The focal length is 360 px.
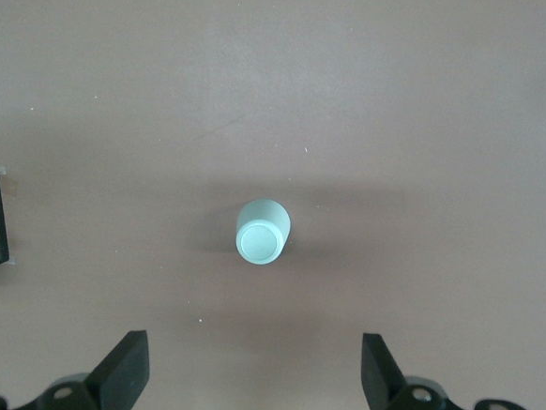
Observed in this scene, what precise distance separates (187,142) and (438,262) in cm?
39.4

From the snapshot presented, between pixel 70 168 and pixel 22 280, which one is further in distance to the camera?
pixel 22 280

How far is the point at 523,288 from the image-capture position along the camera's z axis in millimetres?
522

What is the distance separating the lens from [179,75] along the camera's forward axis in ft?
1.562

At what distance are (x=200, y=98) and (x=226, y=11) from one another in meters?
0.112

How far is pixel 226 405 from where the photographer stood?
58.2cm

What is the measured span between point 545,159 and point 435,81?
18.9 centimetres

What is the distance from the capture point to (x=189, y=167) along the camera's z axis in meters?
0.501

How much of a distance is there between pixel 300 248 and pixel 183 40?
0.317 metres

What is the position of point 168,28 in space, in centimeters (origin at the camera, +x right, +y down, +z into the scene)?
(-13.3, -22.4, 46.4)

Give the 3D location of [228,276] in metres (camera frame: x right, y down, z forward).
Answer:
(-0.065, 0.105, 0.534)

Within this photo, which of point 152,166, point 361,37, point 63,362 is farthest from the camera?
point 63,362

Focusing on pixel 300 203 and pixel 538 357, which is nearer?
pixel 300 203

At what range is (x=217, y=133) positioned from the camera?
1.609ft

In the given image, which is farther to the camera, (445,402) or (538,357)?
(538,357)

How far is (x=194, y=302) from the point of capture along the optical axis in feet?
1.786

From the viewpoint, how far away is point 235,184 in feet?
1.653

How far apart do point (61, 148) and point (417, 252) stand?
0.519 m

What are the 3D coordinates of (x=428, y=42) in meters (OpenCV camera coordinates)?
(0.198, -0.207, 0.456)

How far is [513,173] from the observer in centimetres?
48.7

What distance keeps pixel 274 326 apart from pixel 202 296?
0.387 ft

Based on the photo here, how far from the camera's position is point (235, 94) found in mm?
478

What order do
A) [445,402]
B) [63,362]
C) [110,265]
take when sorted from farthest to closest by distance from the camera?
[63,362] > [110,265] > [445,402]
